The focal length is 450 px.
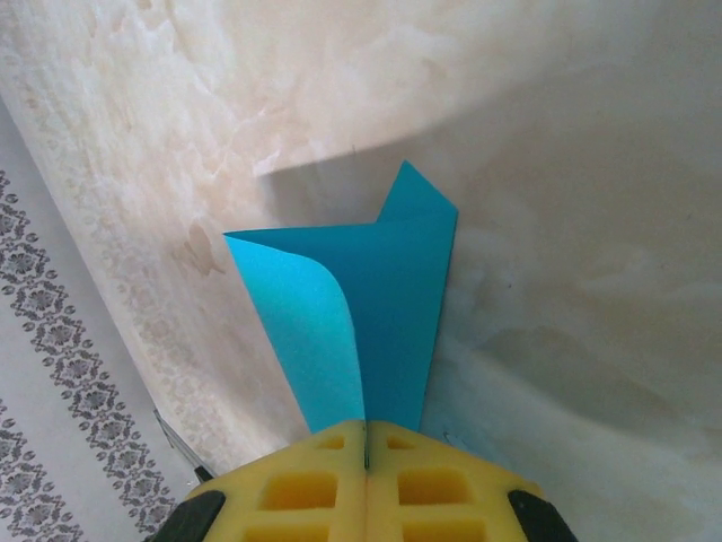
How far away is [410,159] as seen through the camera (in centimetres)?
9.6

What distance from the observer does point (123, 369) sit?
0.725 m

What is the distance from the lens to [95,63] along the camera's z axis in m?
0.230

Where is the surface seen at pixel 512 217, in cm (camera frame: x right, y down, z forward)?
(2.8, -1.1, 8.3)

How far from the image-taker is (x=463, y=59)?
7.7cm

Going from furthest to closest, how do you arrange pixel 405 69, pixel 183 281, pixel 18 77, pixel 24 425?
pixel 24 425 → pixel 18 77 → pixel 183 281 → pixel 405 69

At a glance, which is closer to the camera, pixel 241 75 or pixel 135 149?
pixel 241 75

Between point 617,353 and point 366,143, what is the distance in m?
0.068

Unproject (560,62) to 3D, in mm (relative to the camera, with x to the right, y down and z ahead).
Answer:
(30, -32, 66)

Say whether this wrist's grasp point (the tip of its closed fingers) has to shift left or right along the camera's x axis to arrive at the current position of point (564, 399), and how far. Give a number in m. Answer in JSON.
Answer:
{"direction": "right", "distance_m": 0.042}

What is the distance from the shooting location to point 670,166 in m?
0.061

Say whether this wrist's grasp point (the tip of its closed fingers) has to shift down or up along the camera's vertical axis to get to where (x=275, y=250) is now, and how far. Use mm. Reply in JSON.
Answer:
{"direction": "up", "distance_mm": 41}

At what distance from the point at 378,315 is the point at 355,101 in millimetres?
49

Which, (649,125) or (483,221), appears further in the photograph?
(483,221)

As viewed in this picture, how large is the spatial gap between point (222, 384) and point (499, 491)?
275 mm

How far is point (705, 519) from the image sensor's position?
0.259ft

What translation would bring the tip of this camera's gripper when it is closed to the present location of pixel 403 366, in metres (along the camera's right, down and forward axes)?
(0.009, -0.014, 0.014)

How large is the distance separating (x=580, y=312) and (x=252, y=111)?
4.26 inches

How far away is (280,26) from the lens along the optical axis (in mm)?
110

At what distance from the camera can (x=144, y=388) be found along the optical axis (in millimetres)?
747

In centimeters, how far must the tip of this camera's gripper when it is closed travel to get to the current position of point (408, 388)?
2.3

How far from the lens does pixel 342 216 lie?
0.123 meters

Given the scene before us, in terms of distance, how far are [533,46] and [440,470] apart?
0.223 ft

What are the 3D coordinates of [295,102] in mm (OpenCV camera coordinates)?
(-18, -46, 118)

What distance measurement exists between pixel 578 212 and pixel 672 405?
37mm

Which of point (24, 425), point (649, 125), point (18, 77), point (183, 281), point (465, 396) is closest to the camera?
point (649, 125)

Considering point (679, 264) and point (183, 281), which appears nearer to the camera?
point (679, 264)
